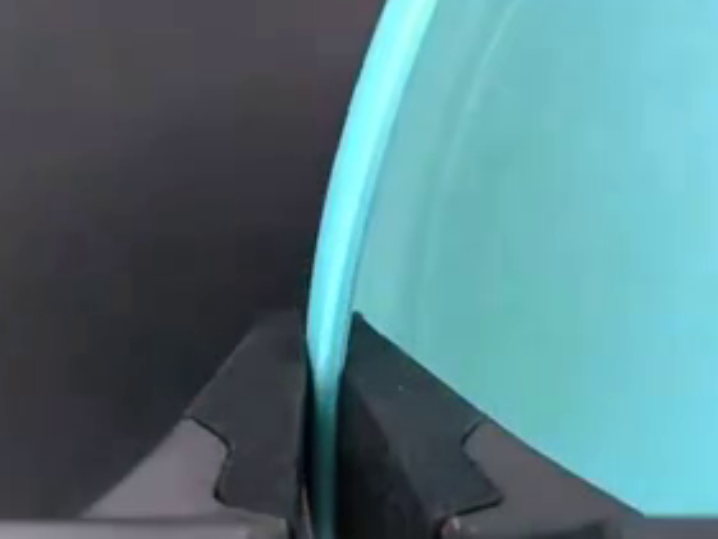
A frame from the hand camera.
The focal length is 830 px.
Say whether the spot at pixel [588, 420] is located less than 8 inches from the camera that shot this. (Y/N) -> Y
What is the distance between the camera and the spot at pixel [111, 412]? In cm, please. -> 24.4 centimeters
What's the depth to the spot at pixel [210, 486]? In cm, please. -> 6.3 centimeters
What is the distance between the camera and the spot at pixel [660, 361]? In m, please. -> 0.150 meters
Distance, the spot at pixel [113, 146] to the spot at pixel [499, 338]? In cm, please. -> 16.3 centimeters
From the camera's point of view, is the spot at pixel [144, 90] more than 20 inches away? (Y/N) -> N
